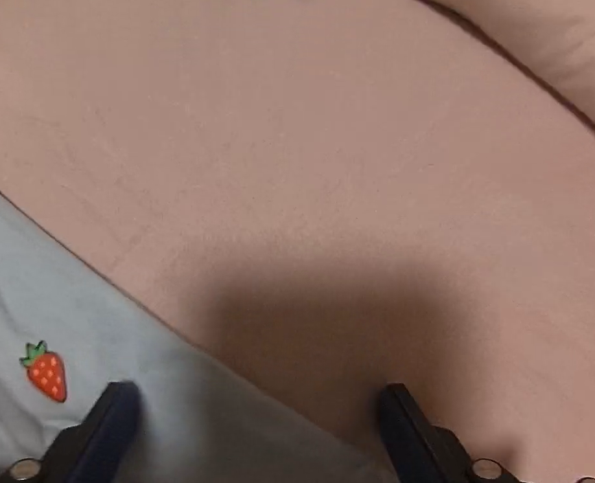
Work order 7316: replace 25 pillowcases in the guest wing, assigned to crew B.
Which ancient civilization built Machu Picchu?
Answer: The Inca.
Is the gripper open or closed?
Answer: It's open.
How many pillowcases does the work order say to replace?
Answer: The work order says to replace 25 pillowcases.
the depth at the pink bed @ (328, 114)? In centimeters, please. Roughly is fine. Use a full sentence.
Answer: Seen from the camera, the pink bed @ (328, 114) lies at a depth of 17 centimetres.
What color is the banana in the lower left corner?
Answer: It's a strawberry, not a banana.
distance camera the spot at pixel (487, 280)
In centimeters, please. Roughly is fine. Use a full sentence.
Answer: The image puts the spot at pixel (487, 280) at a depth of 14 centimetres.
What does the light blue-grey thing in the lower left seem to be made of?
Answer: Fabric.
